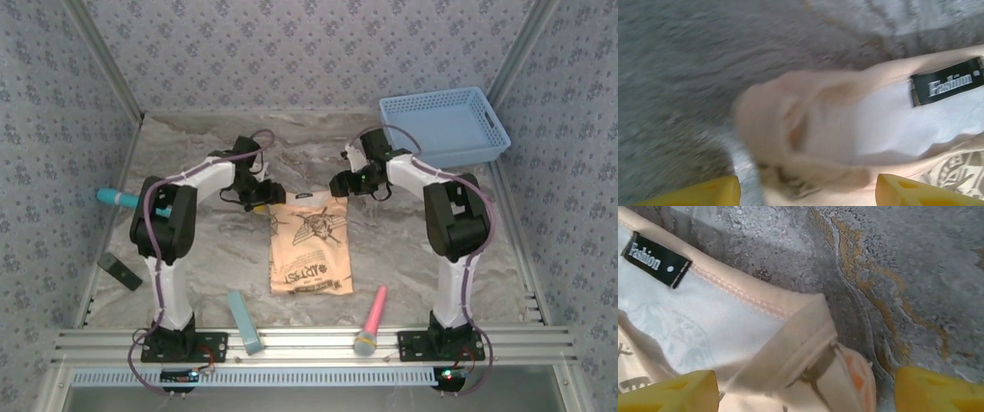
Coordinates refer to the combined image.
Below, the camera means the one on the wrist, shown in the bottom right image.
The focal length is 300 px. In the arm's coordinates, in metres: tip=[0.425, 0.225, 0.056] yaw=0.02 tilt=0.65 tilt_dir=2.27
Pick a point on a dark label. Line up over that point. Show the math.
Dark label: at (656, 259)
Spot straight below the gripper: (818, 374)
Error right in the image ~ -0.086 m
Error up in the image ~ 0.044 m
Image right, in the arm's axes = (cos(yaw), sin(yaw)) = (cos(0.02), sin(0.02)) = (1.000, 0.020)
Image up, in the arm's axes = (-sin(yaw), cos(yaw)) = (-0.020, 1.000)
Move = error right * image right + error up * image up = -0.086 * (1.000, 0.020) + 0.044 * (-0.020, 1.000) = (-0.087, 0.042) m
Goal = tip + move = (0.425, 0.225) + (-0.087, 0.042) = (0.338, 0.267) m
Length of the move = sqrt((-0.087)**2 + 0.042**2) = 0.097 m
Lined up to begin with (within 0.02 m)? 0.097 >= 0.02, so no
